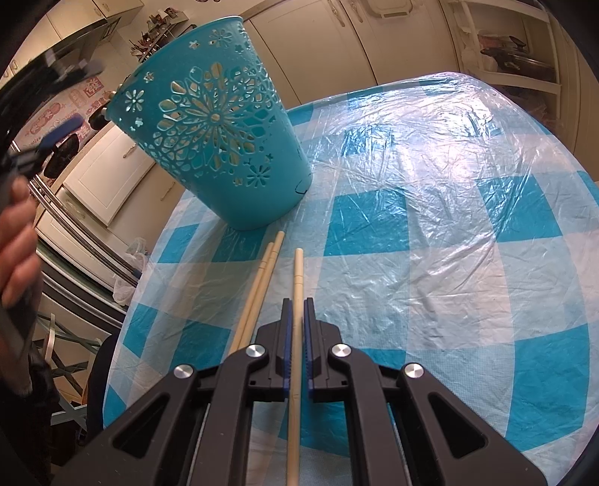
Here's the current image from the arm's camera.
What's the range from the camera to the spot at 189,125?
115 millimetres

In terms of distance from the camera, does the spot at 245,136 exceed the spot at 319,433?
Yes

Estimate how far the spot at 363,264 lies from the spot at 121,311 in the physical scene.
542 millimetres

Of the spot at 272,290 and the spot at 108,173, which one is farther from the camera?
The spot at 108,173

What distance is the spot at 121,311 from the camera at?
399 millimetres

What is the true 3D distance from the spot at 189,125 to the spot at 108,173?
1100 millimetres

